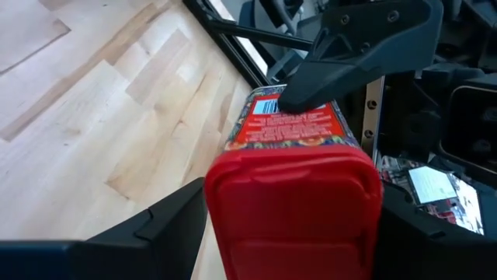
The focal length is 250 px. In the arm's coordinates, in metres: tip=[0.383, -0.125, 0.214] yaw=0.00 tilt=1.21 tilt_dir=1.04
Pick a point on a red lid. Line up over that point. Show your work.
Red lid: at (293, 197)
Going straight down, the gripper lands at: (57, 249)
Error right in the image ≈ -0.031 m, ignoring height (the point only appears right of the landing spot because of the viewpoint)
Error up in the image ≈ -0.020 m, ignoring height (the point only appears above the landing spot because of the viewpoint)
Image right, in the arm's axes = (cos(yaw), sin(yaw)) = (cos(0.00), sin(0.00)) = (1.000, 0.000)
Image up, in the arm's axes = (-sin(yaw), cos(yaw)) = (0.000, 1.000)
Move = error right × image right + error up × image up = -0.031 × (1.000, 0.000) + (-0.020) × (0.000, 1.000) = (-0.031, -0.020) m
New position = tip + move = (0.383, -0.125) + (-0.031, -0.020) = (0.352, -0.145) m
Distance to move = √((-0.031)² + (-0.020)²) = 0.037 m
Already lined up (within 0.02 m)? 0.037 ≥ 0.02, so no
